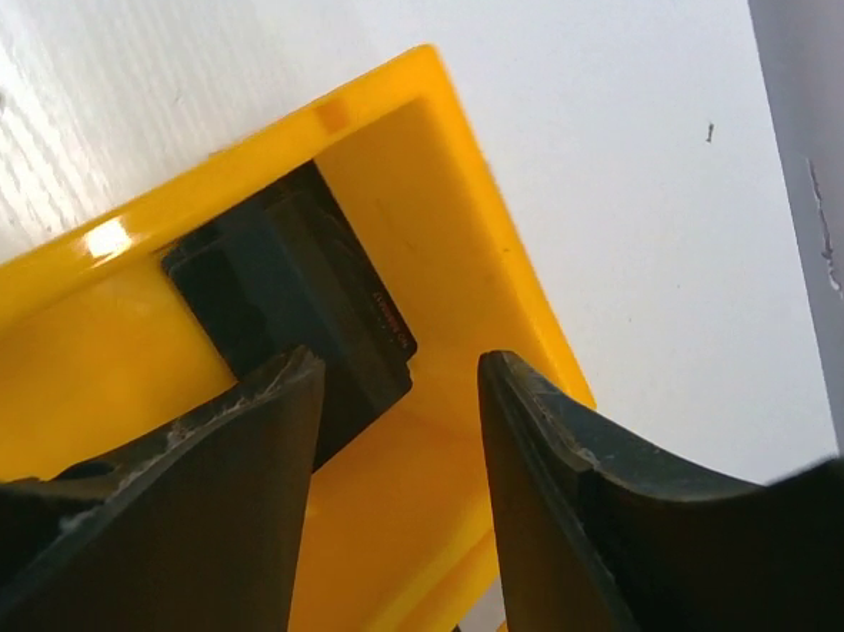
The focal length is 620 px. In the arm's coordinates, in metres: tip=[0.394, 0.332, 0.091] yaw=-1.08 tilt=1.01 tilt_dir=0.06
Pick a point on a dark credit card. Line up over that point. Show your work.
Dark credit card: at (282, 270)
Going straight down, the gripper lands at: (287, 341)
Gap right in the picture ≈ -0.003 m
Gap up in the picture ≈ 0.024 m
Picture right, in the arm's axes = (cos(yaw), sin(yaw)) = (cos(-1.08), sin(-1.08)) = (0.471, -0.882)
Picture up, in the arm's axes = (-sin(yaw), cos(yaw)) = (0.882, 0.471)
Move = gap right × picture right + gap up × picture up = -0.003 × (0.471, -0.882) + 0.024 × (0.882, 0.471) = (0.020, 0.014) m
Goal = tip + move = (0.394, 0.332) + (0.020, 0.014) = (0.414, 0.346) m
Length of the move = √(0.020² + 0.014²) = 0.024 m
Lined up already (within 0.02 m)? 0.024 ≥ 0.02, so no
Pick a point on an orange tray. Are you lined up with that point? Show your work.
Orange tray: at (437, 204)
Going straight down, the gripper lands at: (287, 341)
Gap right in the picture ≈ 0.019 m
Gap up in the picture ≈ 0.041 m
Picture right, in the arm's axes = (cos(yaw), sin(yaw)) = (cos(-1.08), sin(-1.08)) = (0.471, -0.882)
Picture up, in the arm's axes = (-sin(yaw), cos(yaw)) = (0.882, 0.471)
Move = gap right × picture right + gap up × picture up = 0.019 × (0.471, -0.882) + 0.041 × (0.882, 0.471) = (0.045, 0.003) m
Goal = tip + move = (0.394, 0.332) + (0.045, 0.003) = (0.439, 0.335) m
Length of the move = √(0.045² + 0.003²) = 0.045 m
Lined up (within 0.02 m)? 0.045 ≥ 0.02, so no
